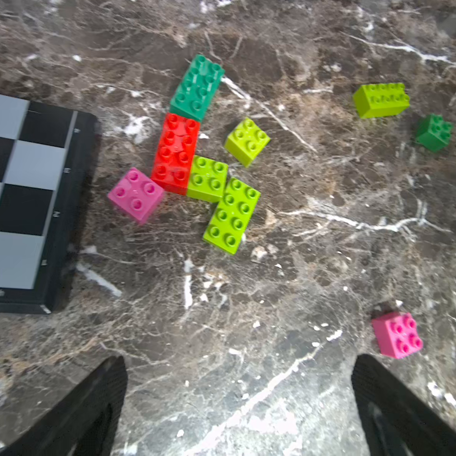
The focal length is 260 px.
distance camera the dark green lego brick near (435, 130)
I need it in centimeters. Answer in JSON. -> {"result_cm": 32.3}
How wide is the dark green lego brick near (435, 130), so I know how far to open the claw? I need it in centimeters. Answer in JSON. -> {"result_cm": 4.2}
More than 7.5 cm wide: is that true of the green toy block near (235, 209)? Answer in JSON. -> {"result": false}
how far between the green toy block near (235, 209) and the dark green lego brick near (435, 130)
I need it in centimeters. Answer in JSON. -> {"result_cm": 28.5}
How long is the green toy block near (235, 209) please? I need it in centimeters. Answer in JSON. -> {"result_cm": 6.3}
